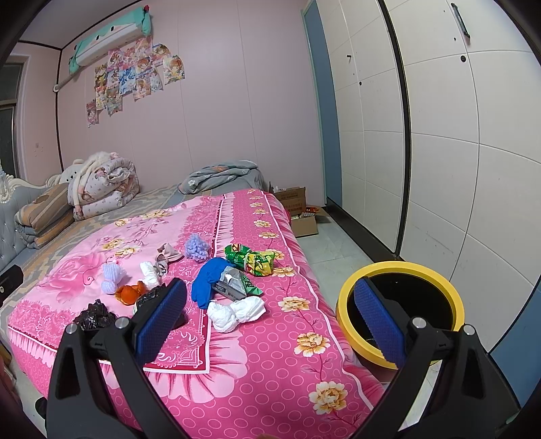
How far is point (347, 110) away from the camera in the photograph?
47.23 inches

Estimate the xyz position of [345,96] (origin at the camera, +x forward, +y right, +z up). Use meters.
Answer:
(1.157, 0.496, 0.830)

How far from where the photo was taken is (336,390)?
170 mm

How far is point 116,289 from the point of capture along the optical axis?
357 mm

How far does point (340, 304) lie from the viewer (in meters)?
0.340

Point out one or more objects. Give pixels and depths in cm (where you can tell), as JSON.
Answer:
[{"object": "green snack bag", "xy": [251, 257], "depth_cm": 38.9}, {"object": "blue glove", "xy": [207, 278], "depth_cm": 33.9}, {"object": "grey foil packet", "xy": [232, 284], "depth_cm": 31.3}, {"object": "yellow-rimmed bin", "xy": [401, 307]}]

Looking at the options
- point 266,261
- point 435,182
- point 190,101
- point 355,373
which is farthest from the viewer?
point 190,101

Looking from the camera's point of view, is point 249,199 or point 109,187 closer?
point 249,199

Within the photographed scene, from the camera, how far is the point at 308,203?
79.72 inches

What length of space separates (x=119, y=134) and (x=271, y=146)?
5.042 feet

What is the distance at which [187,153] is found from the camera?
1.723 meters

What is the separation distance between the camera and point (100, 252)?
543 mm

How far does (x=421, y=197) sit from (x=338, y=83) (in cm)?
99.4

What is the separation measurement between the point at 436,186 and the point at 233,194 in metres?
0.921

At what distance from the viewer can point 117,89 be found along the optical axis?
1.331 metres

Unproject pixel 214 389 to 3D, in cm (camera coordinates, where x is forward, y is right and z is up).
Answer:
(17.0, -6.5, -19.4)

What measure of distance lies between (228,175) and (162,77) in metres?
1.222

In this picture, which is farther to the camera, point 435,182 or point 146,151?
point 146,151
